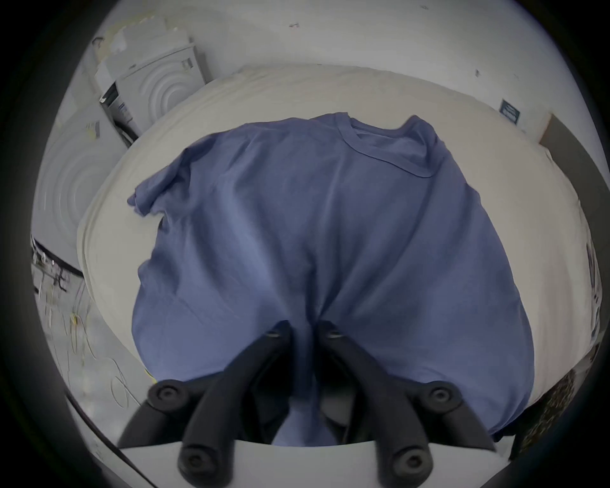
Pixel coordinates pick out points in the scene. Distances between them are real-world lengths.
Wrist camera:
Operator: I want to know how far pixel column 425, row 301 is from pixel column 226, row 333.
Robot: 14.9 centimeters.
Operator: How far off is pixel column 410, row 226 from whoever took this picture?
Robot: 13.6 centimeters.
Operator: camera to pixel column 424, row 318 distance pls
Robot: 10.7 centimeters.
Operator: Tell me the distance between the camera and pixel column 355, row 164.
Robot: 16.7 centimeters.
Operator: Estimate depth: pixel column 425, row 301.
Robot: 11.1 centimeters.
Operator: Estimate the camera's range to pixel column 208, row 152.
Robot: 20.6 centimeters.
Operator: Calculate the distance from pixel column 355, row 164 to pixel column 410, row 226.
Robot: 8.2 centimeters.
Operator: How far does the camera sit from pixel column 432, row 161?
Robot: 16.1 centimeters.
